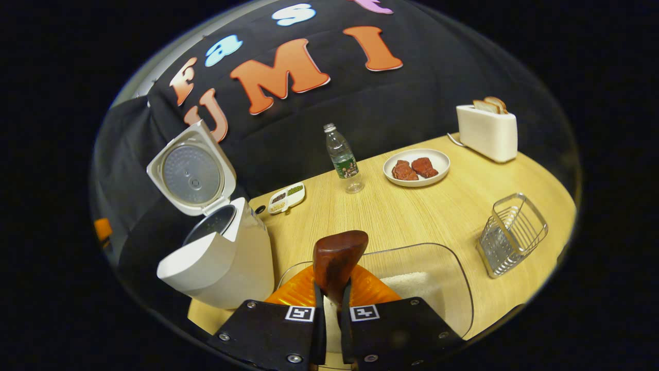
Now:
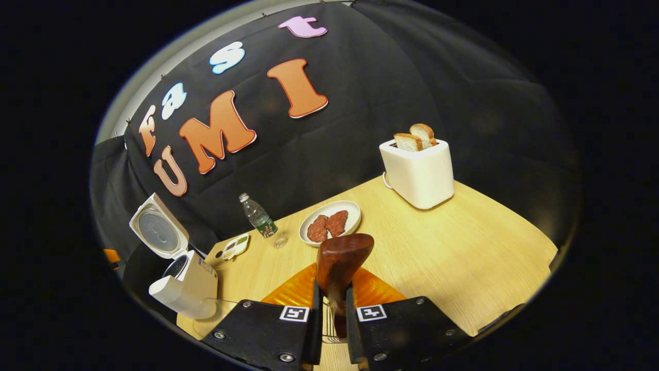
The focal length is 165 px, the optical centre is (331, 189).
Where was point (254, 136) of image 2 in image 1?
[327, 79]
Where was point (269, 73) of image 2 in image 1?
[345, 31]
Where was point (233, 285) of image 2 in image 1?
[292, 241]
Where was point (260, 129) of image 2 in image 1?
[334, 74]
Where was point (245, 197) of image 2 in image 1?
[331, 127]
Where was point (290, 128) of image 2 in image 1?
[364, 79]
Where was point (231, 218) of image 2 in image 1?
[279, 167]
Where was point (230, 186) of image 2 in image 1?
[287, 130]
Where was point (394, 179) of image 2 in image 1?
[469, 136]
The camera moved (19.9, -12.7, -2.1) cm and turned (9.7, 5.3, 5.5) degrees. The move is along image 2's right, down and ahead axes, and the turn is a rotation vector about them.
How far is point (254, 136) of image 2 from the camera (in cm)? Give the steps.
In image 1: (327, 79)
Lens distortion: too large to triangulate
Depth by eye ~ 56.7 cm
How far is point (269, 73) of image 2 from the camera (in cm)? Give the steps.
In image 1: (345, 31)
Lens distortion: too large to triangulate
Depth by eye ~ 45.8 cm
